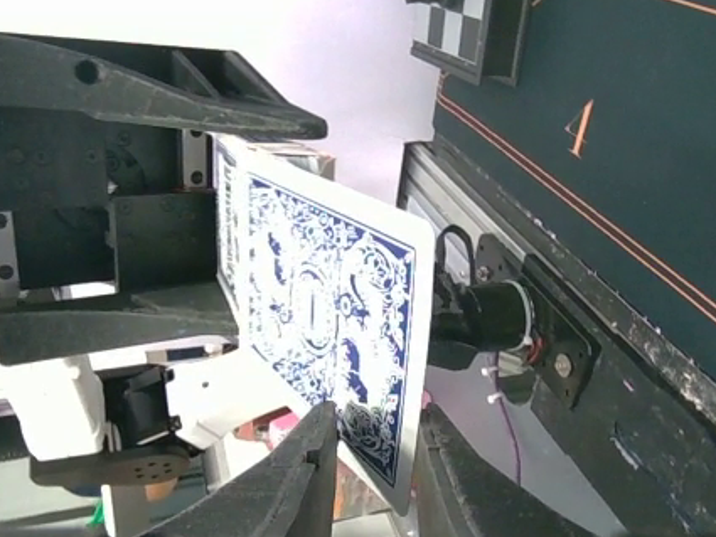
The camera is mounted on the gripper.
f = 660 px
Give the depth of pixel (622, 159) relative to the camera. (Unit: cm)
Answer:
46.9 centimetres.
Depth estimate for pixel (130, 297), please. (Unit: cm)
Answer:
27.2 centimetres.
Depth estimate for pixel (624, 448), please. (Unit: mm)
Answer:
485 millimetres.
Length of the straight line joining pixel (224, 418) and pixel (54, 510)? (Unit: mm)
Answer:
2713 millimetres.
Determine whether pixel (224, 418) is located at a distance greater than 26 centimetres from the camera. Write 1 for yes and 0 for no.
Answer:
1
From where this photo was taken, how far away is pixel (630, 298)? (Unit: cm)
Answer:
46.8 centimetres.
